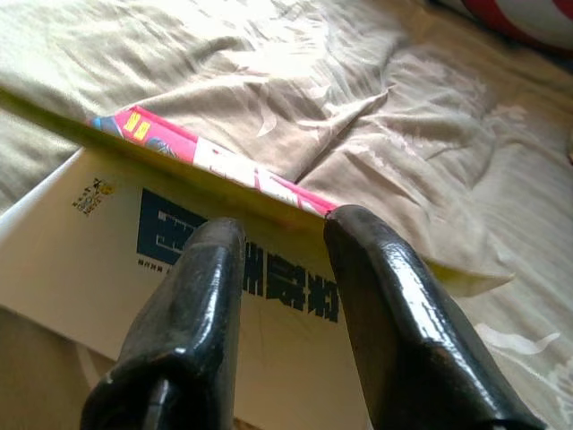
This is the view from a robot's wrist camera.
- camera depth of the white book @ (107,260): 189 millimeters
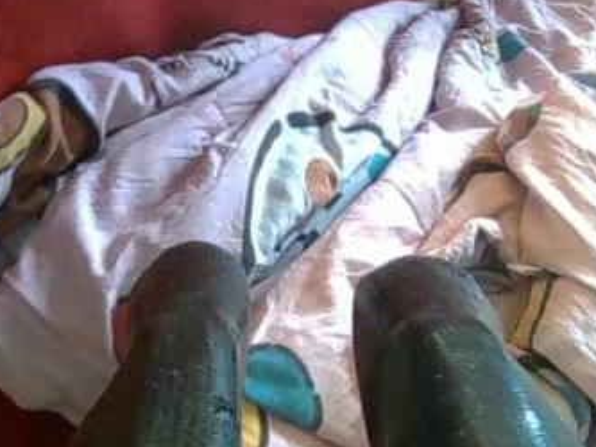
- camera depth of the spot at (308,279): 397 millimeters
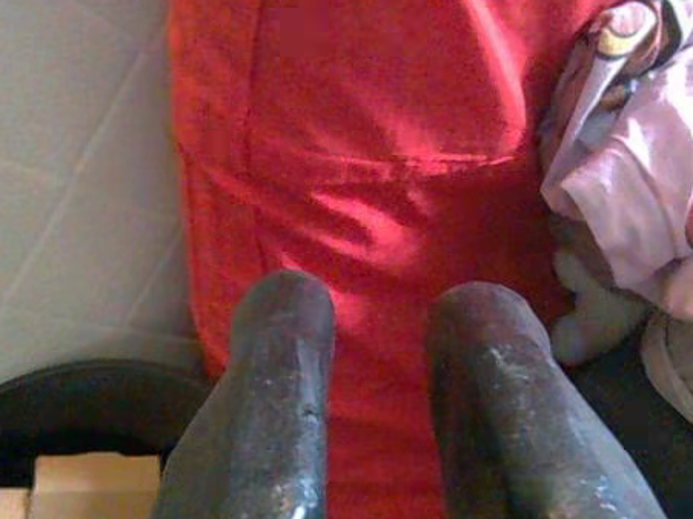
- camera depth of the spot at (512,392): 66 millimeters
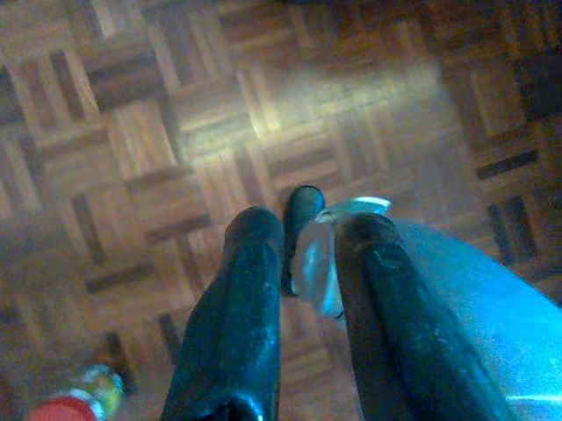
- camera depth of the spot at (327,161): 641 millimeters
